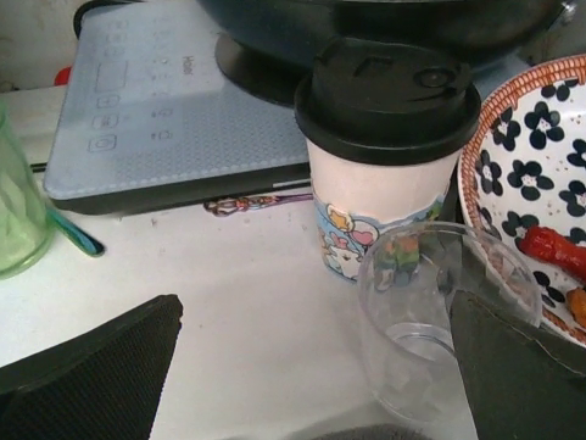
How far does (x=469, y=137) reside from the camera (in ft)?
0.693

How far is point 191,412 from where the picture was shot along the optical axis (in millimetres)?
235

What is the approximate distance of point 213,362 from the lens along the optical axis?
0.254 m

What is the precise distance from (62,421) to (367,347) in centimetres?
13.8

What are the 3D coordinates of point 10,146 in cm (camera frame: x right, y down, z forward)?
(-15.4, -4.0, 26.9)

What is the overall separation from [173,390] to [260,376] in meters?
0.045

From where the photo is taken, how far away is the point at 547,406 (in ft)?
0.271

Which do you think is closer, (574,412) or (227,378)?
(574,412)

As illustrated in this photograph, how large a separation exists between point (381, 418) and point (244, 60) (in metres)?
0.270

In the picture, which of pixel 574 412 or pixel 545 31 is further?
pixel 545 31

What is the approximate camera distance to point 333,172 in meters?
0.226

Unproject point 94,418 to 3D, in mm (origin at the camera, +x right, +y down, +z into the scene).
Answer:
(-40, 40, 96)

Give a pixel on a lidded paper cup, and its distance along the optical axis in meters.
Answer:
(385, 150), 0.201 meters

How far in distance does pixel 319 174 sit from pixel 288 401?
0.114 m

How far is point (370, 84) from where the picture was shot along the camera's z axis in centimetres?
21.3

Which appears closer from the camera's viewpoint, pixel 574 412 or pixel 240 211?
pixel 574 412

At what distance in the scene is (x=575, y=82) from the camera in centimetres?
29.1

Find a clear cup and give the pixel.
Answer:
[422, 321]

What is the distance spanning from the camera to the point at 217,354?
25.8 cm
